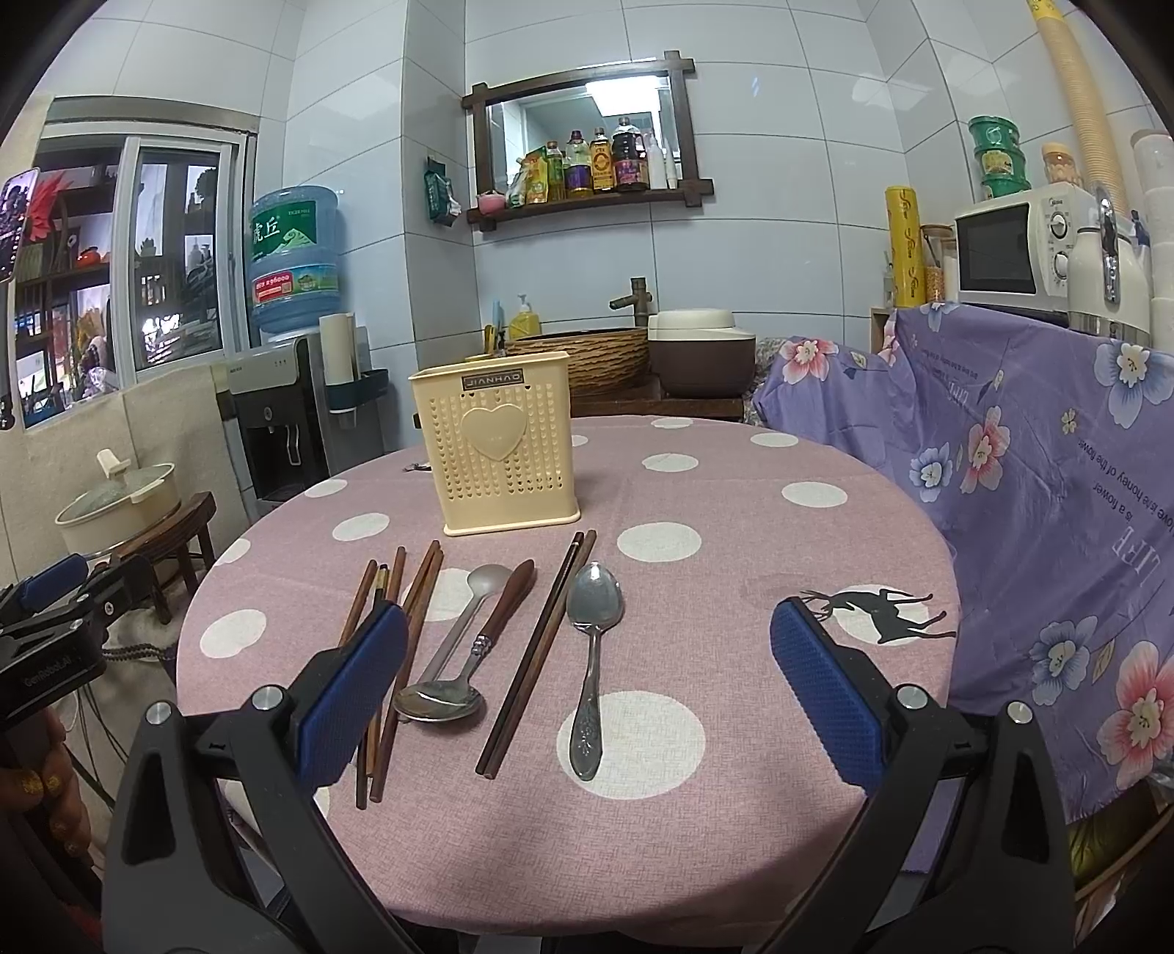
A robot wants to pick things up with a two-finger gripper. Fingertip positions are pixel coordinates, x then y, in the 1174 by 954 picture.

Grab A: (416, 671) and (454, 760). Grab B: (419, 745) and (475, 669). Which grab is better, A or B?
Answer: A

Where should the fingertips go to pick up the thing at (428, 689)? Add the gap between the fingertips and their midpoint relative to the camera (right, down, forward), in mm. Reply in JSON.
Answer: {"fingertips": [[426, 677], [460, 744]], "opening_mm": 58, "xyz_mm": [-79, 126, 209]}

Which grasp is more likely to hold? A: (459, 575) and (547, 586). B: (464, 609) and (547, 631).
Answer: A

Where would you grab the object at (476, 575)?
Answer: [[457, 575], [531, 617]]

